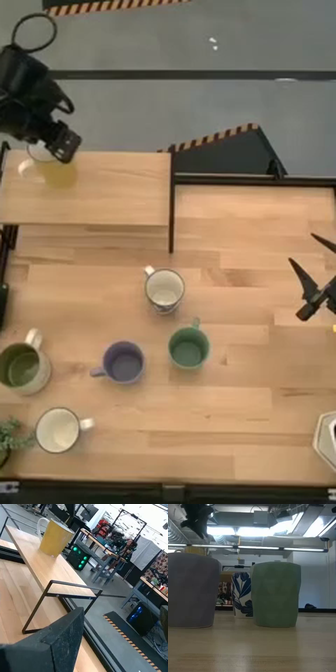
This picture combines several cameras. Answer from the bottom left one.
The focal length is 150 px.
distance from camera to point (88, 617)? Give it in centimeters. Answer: 232.4 centimeters
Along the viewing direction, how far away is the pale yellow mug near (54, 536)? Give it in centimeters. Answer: 56.8 centimeters
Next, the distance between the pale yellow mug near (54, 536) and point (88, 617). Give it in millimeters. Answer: 1878 millimeters
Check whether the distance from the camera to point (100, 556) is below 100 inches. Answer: no
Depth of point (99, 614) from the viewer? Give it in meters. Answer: 2.572 meters
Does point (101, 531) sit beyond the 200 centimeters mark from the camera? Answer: yes
